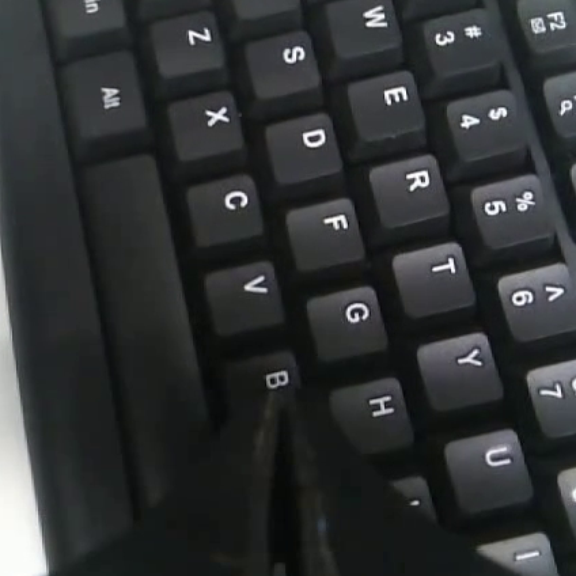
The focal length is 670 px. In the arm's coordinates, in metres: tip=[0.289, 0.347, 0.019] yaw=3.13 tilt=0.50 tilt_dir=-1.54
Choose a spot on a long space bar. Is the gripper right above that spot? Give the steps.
Long space bar: at (146, 319)
Spot straight below the gripper: (281, 466)
Gap right in the picture ≈ -0.028 m
Gap up in the picture ≈ 0.029 m
Picture right, in the arm's axes = (cos(yaw), sin(yaw)) = (cos(3.13), sin(3.13)) = (-1.000, 0.012)
Picture up, in the arm's axes = (-sin(yaw), cos(yaw)) = (-0.012, -1.000)
Move = gap right * picture right + gap up * picture up = -0.028 * (-1.000, 0.012) + 0.029 * (-0.012, -1.000) = (0.028, -0.029) m
Target = tip + move = (0.289, 0.347) + (0.028, -0.029) = (0.317, 0.318) m
Length of the move = sqrt(0.028^2 + (-0.029)^2) = 0.040 m
Lined up (within 0.02 m)? 0.040 >= 0.02, so no
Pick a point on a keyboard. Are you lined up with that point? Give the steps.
Keyboard: at (405, 203)
Spot straight below the gripper: (281, 466)
Gap right in the picture ≈ 0.024 m
Gap up in the picture ≈ 0.053 m
Picture right, in the arm's axes = (cos(yaw), sin(yaw)) = (cos(3.13), sin(3.13)) = (-1.000, 0.012)
Picture up, in the arm's axes = (-sin(yaw), cos(yaw)) = (-0.012, -1.000)
Move = gap right * picture right + gap up * picture up = 0.024 * (-1.000, 0.012) + 0.053 * (-0.012, -1.000) = (-0.025, -0.053) m
Target = tip + move = (0.289, 0.347) + (-0.025, -0.053) = (0.264, 0.294) m
Length of the move = sqrt((-0.025)^2 + (-0.053)^2) = 0.059 m
Lined up (within 0.02 m)? 0.059 >= 0.02, so no
